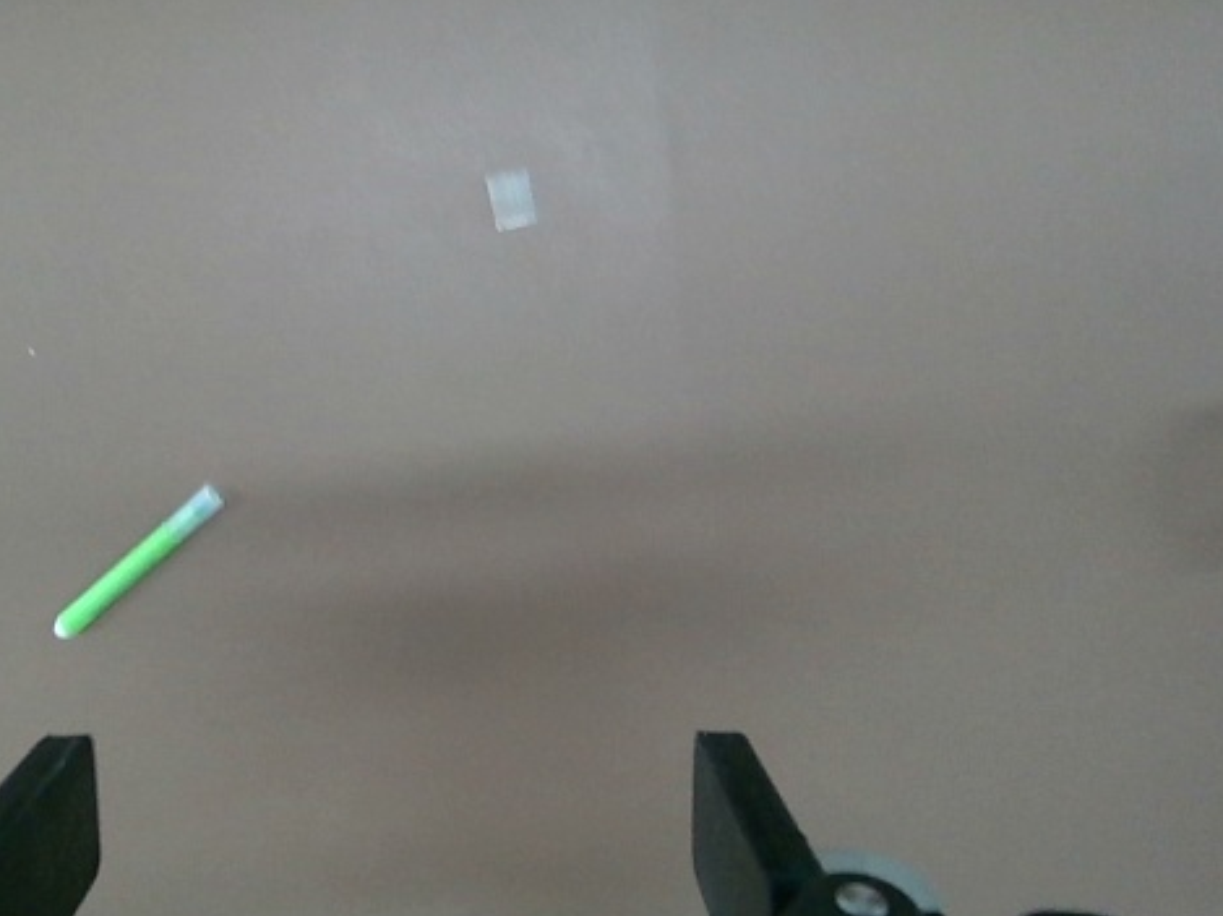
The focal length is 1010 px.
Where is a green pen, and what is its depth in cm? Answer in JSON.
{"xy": [144, 557], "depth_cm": 61.3}
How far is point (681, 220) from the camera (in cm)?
58.0
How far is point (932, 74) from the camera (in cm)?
56.3
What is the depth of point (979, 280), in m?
0.571
